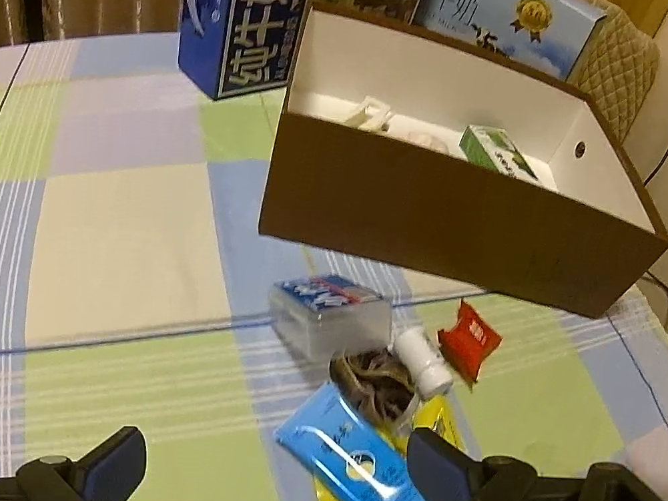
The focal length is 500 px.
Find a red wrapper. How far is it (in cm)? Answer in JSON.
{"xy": [473, 340], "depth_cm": 34.8}
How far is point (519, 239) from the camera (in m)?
0.36
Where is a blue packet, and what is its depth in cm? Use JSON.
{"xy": [324, 433], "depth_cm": 28.9}
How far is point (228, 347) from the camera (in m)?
0.34
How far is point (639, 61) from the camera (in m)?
0.68
